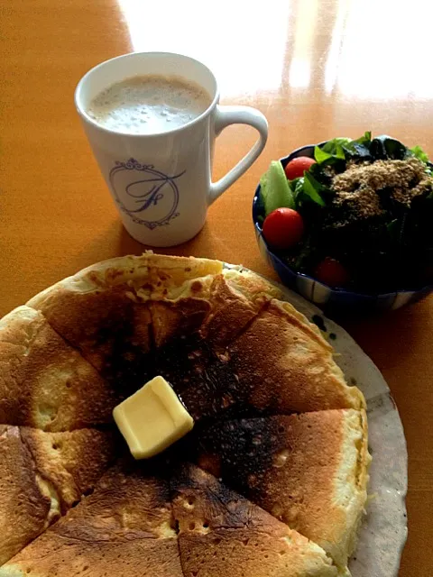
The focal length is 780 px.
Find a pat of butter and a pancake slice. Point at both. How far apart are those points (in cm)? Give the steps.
Pat of butter: pixel (152, 418), depth ≈ 40.6 cm
Pancake slice: pixel (297, 471), depth ≈ 39.9 cm
Offset across the image ≈ 7.9 cm
Depth offset = 40.6 − 39.9 = 0.7 cm
Straight-line distance = √(offset across the image² + depth offset²) = √(7.9² + 0.7²) = 7.9 cm
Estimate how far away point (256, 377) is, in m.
0.43
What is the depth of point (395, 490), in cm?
40.1
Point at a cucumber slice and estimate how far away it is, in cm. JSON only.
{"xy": [276, 188], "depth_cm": 47.9}
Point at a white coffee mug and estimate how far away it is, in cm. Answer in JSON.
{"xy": [163, 159], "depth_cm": 44.0}
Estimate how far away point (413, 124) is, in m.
0.60
